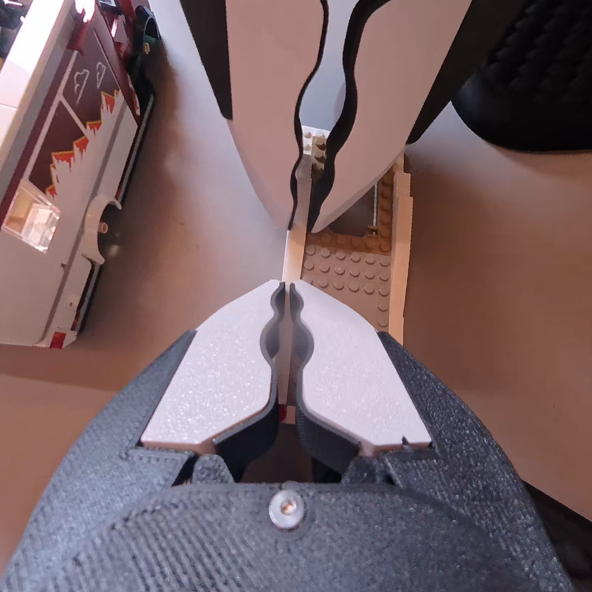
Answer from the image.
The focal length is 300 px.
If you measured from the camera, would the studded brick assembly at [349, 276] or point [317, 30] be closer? point [317, 30]
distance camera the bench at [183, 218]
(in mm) 154
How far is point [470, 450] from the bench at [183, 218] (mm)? 151
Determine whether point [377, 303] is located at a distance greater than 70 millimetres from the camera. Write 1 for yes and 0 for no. 1
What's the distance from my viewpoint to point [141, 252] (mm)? 147
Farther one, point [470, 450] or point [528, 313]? point [528, 313]
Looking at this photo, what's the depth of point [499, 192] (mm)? 192
